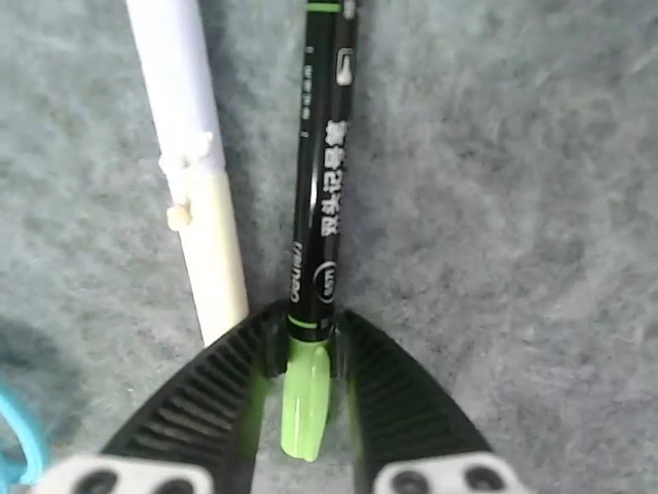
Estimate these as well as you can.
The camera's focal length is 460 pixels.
Measured from the camera, the closer of point column 430, row 474 and point column 213, row 277 is point column 430, row 474.
distance from point column 213, row 277 to point column 430, row 474 is roughly 6.4 cm
From point column 477, row 310 to point column 318, row 27 it is 7.5 cm.
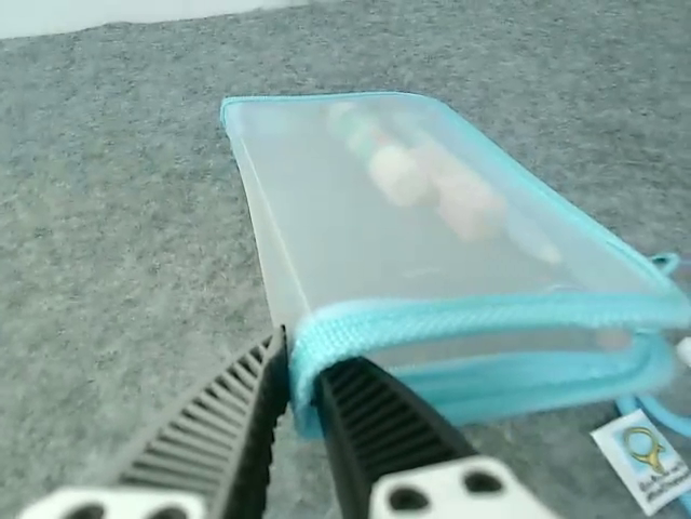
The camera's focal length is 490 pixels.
Measured from the camera, the closer of point column 687, row 436 and point column 8, row 148 is point column 687, row 436.
distance from point column 4, row 447 to point column 8, row 148 is roughly 19.0 cm
From point column 593, row 471 to point column 336, row 43 it is 31.7 cm.
